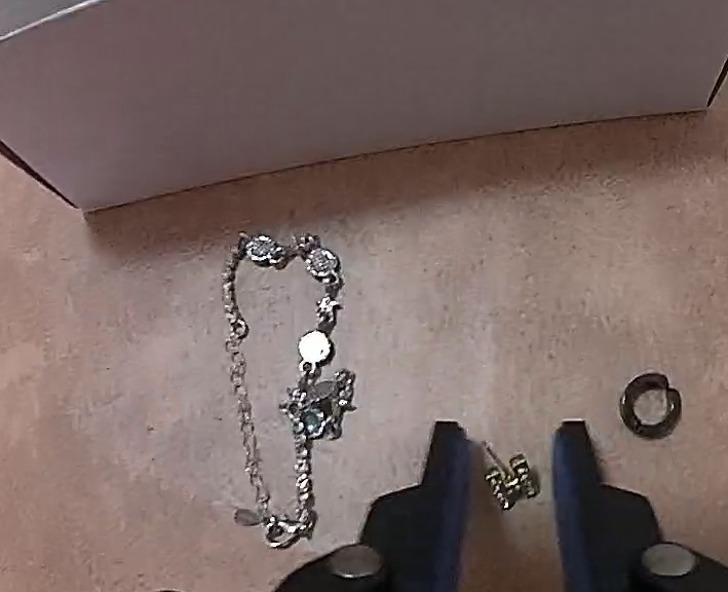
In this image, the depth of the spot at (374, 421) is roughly 0.137 m.
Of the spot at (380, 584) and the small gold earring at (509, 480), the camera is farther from the small gold earring at (509, 480).
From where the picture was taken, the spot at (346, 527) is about 0.131 m away.
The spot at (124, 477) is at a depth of 0.145 m.
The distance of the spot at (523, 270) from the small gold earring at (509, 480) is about 0.048 m.
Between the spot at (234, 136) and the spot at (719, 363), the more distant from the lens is the spot at (234, 136).
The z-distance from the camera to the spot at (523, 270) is 0.141 m.
